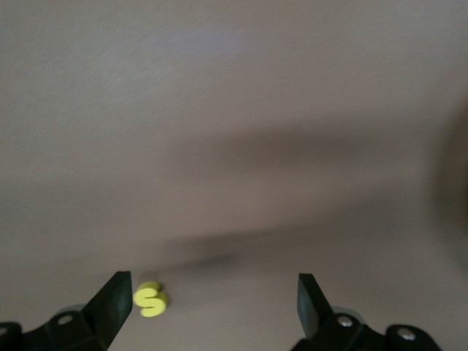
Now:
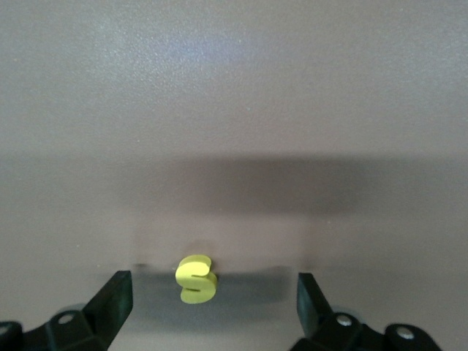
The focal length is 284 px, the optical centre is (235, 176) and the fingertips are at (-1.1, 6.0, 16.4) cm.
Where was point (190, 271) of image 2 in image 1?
[143, 295]
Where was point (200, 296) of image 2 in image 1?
[154, 311]
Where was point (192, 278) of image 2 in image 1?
[146, 299]
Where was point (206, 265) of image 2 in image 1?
[155, 289]
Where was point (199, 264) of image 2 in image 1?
[149, 289]
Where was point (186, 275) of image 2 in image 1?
[141, 298]
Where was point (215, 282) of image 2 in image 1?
[164, 298]
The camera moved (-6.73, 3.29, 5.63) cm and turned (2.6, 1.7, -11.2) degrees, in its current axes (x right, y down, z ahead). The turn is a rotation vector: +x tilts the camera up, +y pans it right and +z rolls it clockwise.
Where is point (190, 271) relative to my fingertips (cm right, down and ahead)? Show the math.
In image 1: (143, 295)
Lens distortion: small
Corrected for the turn = (143, 295) rotated by (-2.6, -1.7, 11.2) degrees = (108, 290)
Parallax in x = 108 - 190 = -82 px
Pixels from centre = 108 - 235 = -127 px
Depth = (focal length * move right - pixels from centre * move ahead) / parallax = (284 * (-6.73) - (-127) * 5.63) / (-82) = (-1911.32 - (-715.01)) / (-82) = -1196.31 / (-82) = 14.6 cm
Right of the camera = (x - centre x) * depth / focal length = (190 - 235) * 14.6 / 284 = -2.3 cm
Down from the camera = (y - centre y) * depth / focal length = (271 - 176) * 14.6 / 284 = 4.9 cm
Offset = (right, down, depth) - fingertips = (-2.3, 4.9, 14.6) - (-1.1, 6.0, 16.4) = (-1.2, -1.1, -1.8) cm
Between the fingers? maybe
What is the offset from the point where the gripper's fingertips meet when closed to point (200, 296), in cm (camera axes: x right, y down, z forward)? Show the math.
In image 1: (154, 311)
Lens distortion: small
Corrected for the turn = (154, 311) rotated by (-2.6, -1.7, 11.2) degrees = (116, 309)
Parallax in x = 116 - 200 = -84 px
Pixels from centre = 116 - 235 = -119 px
Depth = (focal length * move right - pixels from centre * move ahead) / parallax = (284 * (-6.73) - (-119) * 5.63) / (-84) = (-1911.32 - (-669.97)) / (-84) = -1241.35 / (-84) = 14.8 cm
Right of the camera = (x - centre x) * depth / focal length = (200 - 235) * 14.8 / 284 = -1.8 cm
Down from the camera = (y - centre y) * depth / focal length = (296 - 176) * 14.8 / 284 = 6.3 cm
Offset = (right, down, depth) - fingertips = (-1.8, 6.3, 14.8) - (-1.1, 6.0, 16.4) = (-0.7, 0.3, -1.6) cm
Between the fingers? yes
